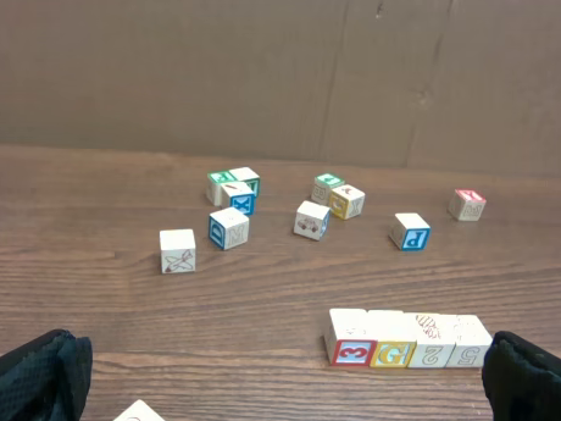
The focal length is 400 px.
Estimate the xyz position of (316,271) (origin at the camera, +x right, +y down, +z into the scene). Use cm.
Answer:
(3.6, 6.1, 39.9)

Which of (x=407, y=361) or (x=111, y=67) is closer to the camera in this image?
(x=407, y=361)

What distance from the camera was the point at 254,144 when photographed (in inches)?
24.66

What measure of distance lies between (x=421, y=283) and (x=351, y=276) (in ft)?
0.233

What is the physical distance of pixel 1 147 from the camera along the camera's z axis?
563 mm

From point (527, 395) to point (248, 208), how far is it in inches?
15.73

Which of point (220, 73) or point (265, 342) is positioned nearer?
point (265, 342)

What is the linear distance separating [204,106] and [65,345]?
1.775 ft

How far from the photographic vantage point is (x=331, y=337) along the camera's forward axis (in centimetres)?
30.5

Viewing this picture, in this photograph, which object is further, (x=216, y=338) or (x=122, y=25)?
(x=122, y=25)

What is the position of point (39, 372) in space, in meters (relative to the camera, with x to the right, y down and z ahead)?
(-0.048, 0.032, 0.076)

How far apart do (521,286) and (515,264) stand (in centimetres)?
4.3

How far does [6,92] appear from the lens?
0.557 meters

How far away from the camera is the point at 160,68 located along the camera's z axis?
558 millimetres

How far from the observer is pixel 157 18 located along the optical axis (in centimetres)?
52.4

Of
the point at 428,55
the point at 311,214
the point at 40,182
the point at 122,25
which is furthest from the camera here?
the point at 428,55

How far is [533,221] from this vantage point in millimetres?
549

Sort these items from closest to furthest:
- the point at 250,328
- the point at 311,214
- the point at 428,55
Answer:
the point at 250,328 < the point at 311,214 < the point at 428,55

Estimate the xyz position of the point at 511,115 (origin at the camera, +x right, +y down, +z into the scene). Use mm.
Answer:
(366, -151, 634)

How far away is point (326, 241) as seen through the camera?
450 millimetres

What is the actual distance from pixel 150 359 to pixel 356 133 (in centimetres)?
46.5

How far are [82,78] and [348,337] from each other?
0.510 metres

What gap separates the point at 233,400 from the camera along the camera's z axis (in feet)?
0.874
